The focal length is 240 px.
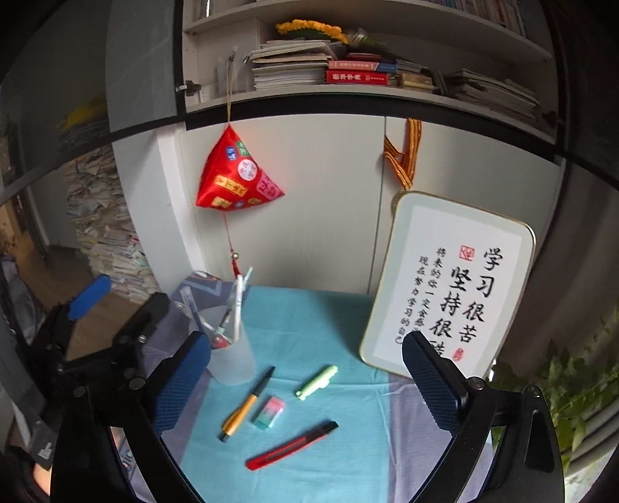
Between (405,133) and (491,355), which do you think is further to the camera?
(405,133)

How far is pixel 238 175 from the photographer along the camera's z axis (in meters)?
0.448

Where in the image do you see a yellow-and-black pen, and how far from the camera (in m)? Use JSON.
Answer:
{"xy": [247, 404], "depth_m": 0.264}

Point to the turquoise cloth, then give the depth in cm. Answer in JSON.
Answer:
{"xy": [317, 320], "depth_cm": 39.1}

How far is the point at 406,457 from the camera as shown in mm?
198

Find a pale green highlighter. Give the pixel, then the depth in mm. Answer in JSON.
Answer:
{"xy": [315, 382], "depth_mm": 289}

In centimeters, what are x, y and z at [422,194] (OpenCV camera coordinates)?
(13.7, -8.4, 25.3)

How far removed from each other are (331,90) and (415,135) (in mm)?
201

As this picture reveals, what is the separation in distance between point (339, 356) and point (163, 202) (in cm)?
60.5

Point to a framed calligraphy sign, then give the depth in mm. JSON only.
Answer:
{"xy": [449, 286], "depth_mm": 252}

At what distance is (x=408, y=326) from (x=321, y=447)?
0.188 meters

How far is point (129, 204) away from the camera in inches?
23.84

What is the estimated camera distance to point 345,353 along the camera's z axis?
0.336 m

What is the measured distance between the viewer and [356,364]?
319 mm

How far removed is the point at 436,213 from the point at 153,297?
291 mm

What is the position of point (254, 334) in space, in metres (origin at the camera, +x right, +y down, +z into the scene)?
(-0.086, 0.115, 0.370)

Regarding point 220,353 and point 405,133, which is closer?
point 220,353

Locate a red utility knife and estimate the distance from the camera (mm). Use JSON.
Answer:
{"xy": [292, 445], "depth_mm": 222}

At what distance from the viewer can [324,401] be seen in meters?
0.276

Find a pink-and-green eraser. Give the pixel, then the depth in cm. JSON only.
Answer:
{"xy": [268, 412], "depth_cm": 25.5}

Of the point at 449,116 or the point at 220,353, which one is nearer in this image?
the point at 220,353

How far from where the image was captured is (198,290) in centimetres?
45.8

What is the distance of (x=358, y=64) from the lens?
1.182ft
